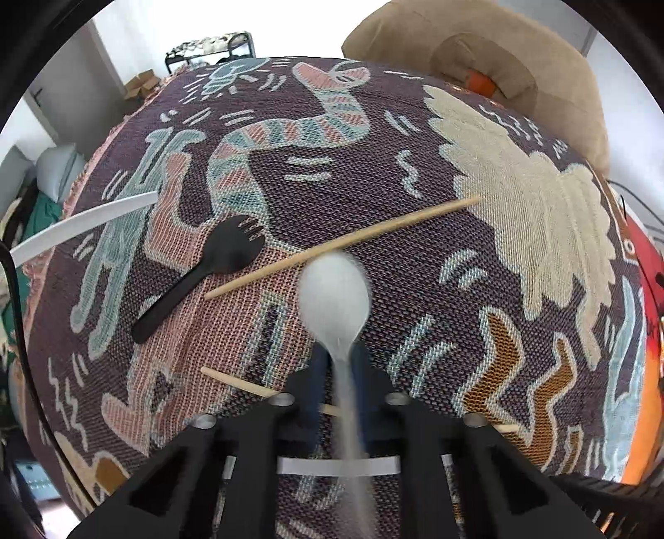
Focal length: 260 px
The spot at pixel (373, 149) — depth? Reply in plain English.
=> The distance from the camera to the spot at pixel (373, 149) is 0.171 m.
Between the spot at pixel (225, 394) and the spot at pixel (357, 84), how far is it? Reply in plain English.
=> The actual distance between the spot at pixel (357, 84) and the spot at pixel (225, 394) is close to 0.292 m.
Is the spot at pixel (496, 115) more than 0.43 m from where the picture was taken?
=> no
Tell me the distance from the camera to the spot at pixel (164, 406). Reply in plain English.
=> Looking through the camera, the spot at pixel (164, 406) is about 0.112 m away.
Less than 0.22 m from the camera: is that where the spot at pixel (219, 236) is?
=> yes
Tell me how far into the scene the spot at pixel (482, 196) sits, measured from the camera. Reply in plain English.
=> The spot at pixel (482, 196) appears at a camera distance of 0.159 m.
Say whether the spot at pixel (225, 394) sits closer to the lens than the spot at pixel (357, 84) does.
=> yes
Q: distance between the spot at pixel (373, 149) and the spot at pixel (496, 115)? Reply in plain English.
=> As the crow flies, the spot at pixel (373, 149) to the spot at pixel (496, 115) is 0.187 m.
